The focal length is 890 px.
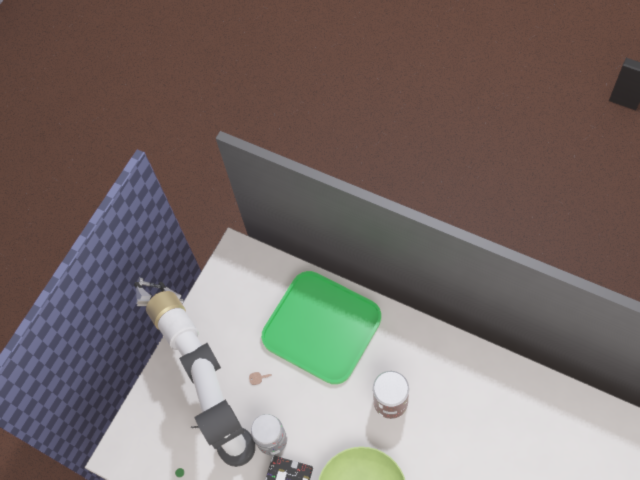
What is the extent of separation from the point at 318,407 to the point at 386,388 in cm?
18.2

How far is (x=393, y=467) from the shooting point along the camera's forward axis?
179.9 centimetres

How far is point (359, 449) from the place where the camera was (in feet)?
5.942

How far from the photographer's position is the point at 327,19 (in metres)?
3.214

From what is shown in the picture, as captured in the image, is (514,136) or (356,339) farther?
(514,136)

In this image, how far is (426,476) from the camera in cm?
182.0

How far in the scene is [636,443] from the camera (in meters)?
1.819

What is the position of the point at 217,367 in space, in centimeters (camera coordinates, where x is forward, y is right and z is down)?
(178.3, -20.6, 25.6)

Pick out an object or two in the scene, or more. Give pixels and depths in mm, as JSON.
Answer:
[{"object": "jar", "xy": [269, 434], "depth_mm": 1773}]

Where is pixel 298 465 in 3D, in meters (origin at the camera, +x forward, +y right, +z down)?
(1.819, -0.044, 0.462)

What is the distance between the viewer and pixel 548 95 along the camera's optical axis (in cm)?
301.2

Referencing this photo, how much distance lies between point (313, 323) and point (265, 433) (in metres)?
0.299

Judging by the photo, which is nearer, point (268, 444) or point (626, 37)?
point (268, 444)

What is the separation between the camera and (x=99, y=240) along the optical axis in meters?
1.933

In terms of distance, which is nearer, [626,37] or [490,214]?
[490,214]

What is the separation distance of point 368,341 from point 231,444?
38.3 centimetres

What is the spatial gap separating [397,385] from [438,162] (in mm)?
1285

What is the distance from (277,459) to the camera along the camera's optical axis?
1.827m
